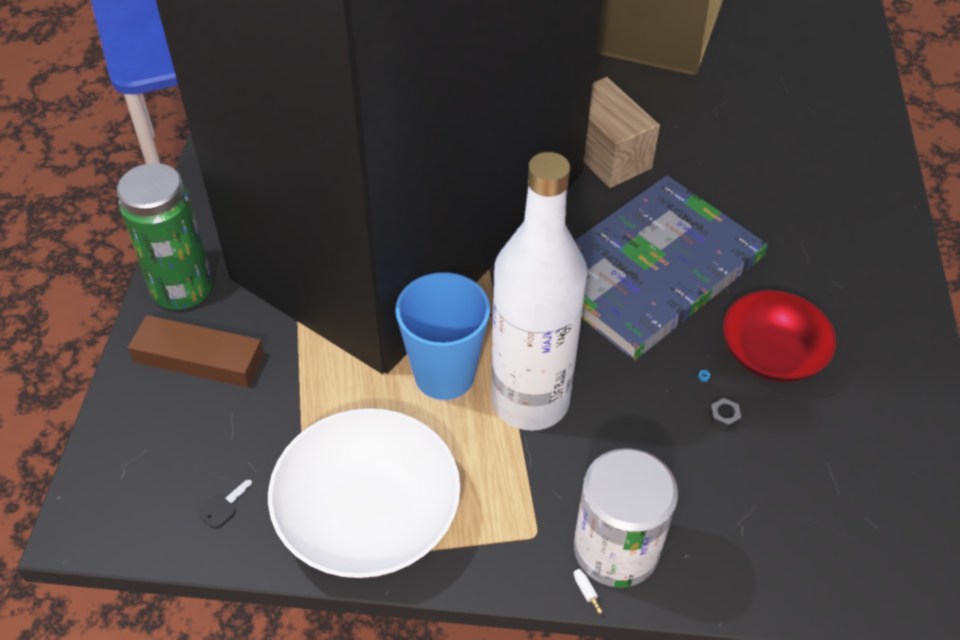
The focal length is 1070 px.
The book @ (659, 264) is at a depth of 111cm.
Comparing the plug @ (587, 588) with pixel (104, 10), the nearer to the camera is the plug @ (587, 588).
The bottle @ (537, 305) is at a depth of 86cm.
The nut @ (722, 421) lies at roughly 100cm from the camera.
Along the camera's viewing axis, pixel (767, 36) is 138cm out.
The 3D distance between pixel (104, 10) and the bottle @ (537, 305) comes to 163cm.
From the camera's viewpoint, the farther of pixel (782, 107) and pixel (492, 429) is pixel (782, 107).
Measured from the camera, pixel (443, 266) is 103cm away.
